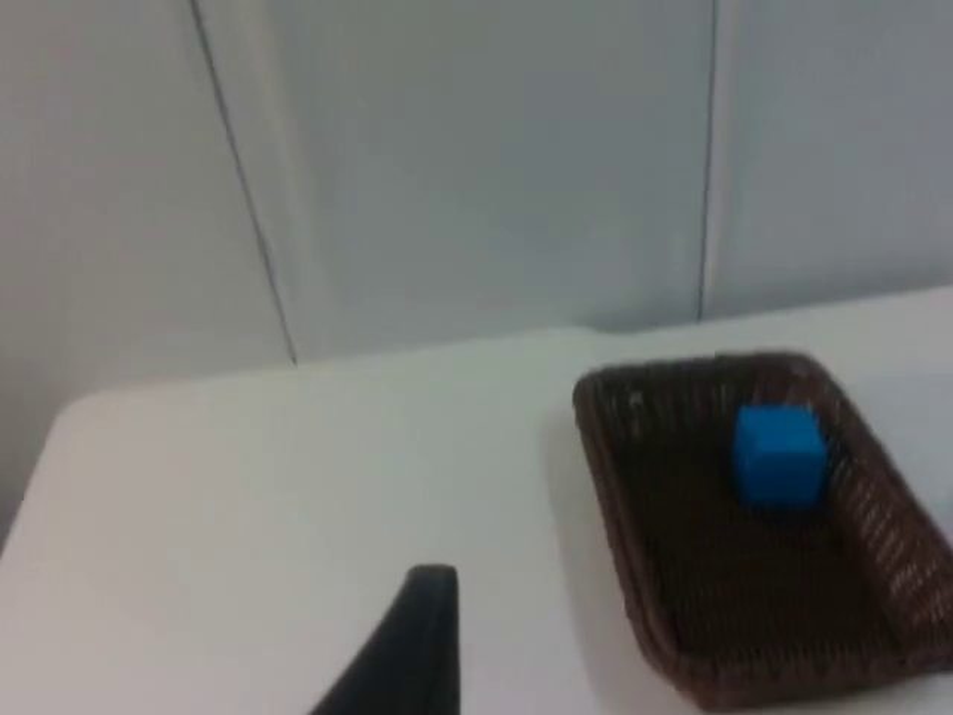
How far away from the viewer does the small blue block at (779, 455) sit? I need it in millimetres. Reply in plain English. The small blue block at (779, 455) has a depth from the camera of 613 millimetres.
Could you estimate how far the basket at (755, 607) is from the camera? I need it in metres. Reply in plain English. The distance from the camera to the basket at (755, 607) is 0.578 metres.
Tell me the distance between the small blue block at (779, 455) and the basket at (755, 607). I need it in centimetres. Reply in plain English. The basket at (755, 607) lies at a distance from the small blue block at (779, 455) of about 10.2 centimetres.
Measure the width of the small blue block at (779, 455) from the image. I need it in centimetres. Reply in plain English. A gripper closing on the small blue block at (779, 455) needs an opening of about 6.4 centimetres.
